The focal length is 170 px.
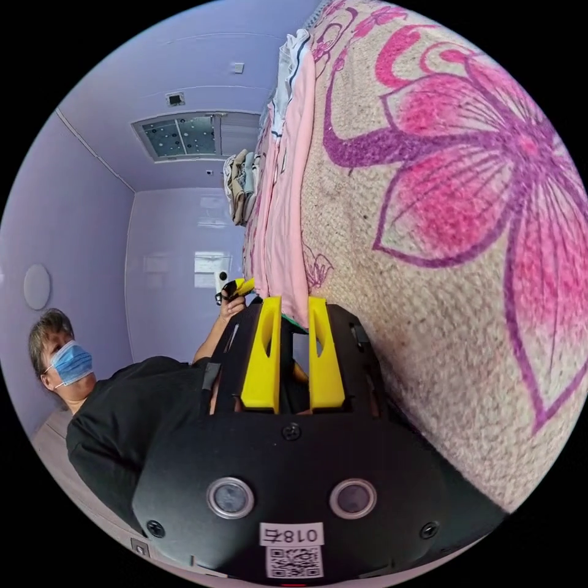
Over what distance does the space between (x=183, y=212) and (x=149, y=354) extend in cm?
252.4

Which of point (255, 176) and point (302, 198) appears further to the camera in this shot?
point (255, 176)

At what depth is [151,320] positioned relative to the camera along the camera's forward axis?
229.9 cm

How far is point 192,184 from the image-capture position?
7.065 feet

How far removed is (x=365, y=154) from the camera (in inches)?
2.44

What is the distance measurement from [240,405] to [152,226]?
340.7 centimetres

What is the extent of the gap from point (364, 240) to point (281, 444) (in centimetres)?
9.0

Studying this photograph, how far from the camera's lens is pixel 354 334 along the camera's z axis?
0.292 feet

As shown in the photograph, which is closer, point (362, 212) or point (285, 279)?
point (362, 212)

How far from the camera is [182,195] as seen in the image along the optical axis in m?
2.224

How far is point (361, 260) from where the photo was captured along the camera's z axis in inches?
3.39

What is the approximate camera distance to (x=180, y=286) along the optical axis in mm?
2445

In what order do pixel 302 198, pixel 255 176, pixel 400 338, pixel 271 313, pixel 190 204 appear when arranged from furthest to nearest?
pixel 190 204, pixel 255 176, pixel 302 198, pixel 271 313, pixel 400 338

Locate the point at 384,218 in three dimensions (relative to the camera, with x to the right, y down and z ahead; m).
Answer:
(0.036, -0.033, 0.061)

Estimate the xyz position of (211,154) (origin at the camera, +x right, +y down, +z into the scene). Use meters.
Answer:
(-1.052, -1.795, 1.523)

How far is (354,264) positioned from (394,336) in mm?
47

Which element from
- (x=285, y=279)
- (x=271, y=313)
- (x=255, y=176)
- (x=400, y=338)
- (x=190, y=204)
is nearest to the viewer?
(x=400, y=338)

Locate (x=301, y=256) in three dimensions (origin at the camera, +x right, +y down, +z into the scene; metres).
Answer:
(0.005, -0.041, 0.161)

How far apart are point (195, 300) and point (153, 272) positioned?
886 millimetres

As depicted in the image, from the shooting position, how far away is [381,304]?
0.074m

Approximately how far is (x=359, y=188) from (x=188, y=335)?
317.1 cm

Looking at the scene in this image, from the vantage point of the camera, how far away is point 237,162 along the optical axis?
65.4 cm

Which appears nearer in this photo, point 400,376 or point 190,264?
point 400,376
